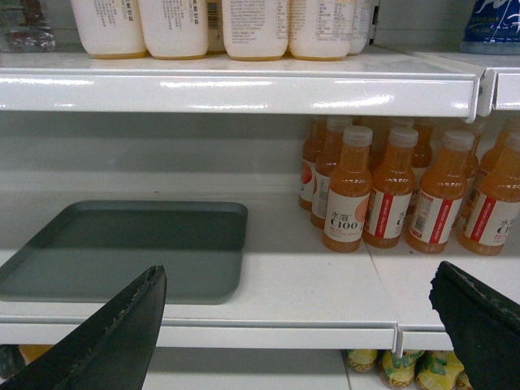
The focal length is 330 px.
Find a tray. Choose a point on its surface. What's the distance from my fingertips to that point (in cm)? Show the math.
Where the fingertips would meet: pixel (294, 275), depth: about 10.1 cm
Tray: pixel (60, 255), depth: about 50.9 cm
Ahead = object depth - fingertip depth = 50.9 - 10.1 = 40.8 cm
Right of the fingertips: about -33.1 cm
Down from the fingertips: about 6.2 cm
Distance = sqrt(ahead^2 + right^2 + down^2) = sqrt(40.8^2 + (-33.1)^2 + 6.2^2) = 52.9 cm
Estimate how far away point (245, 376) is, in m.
0.643
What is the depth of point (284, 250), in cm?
53.2
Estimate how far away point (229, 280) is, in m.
0.458
